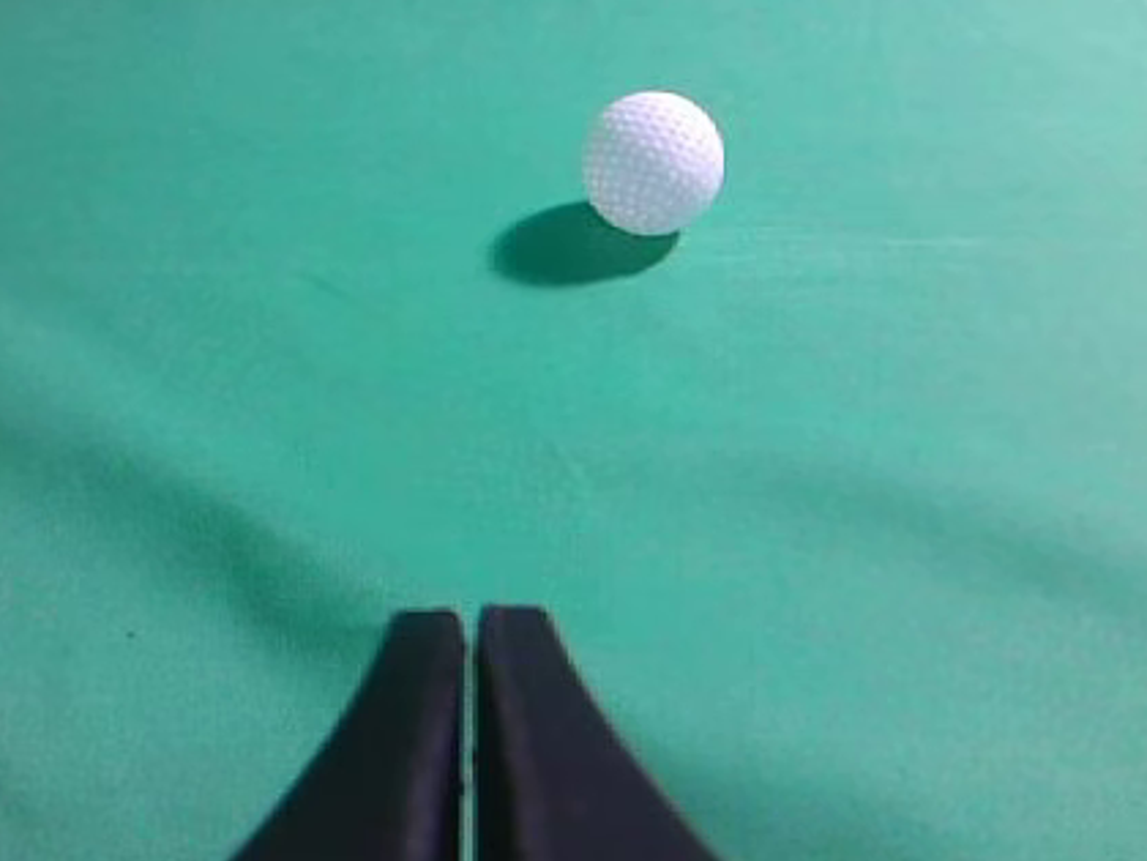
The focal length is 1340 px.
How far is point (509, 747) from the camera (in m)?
0.092
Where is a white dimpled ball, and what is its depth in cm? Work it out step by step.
Location: (654, 154)
Opposite edges: (654, 91), (654, 233)
Apparent span = 233 - 91 = 142 px
Real span ~ 3.5 cm
Distance = focal length * real span / apparent span = 1340 * 3.5 / 142 = 33.0 cm
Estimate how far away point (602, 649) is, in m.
0.266
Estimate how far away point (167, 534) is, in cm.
28.2
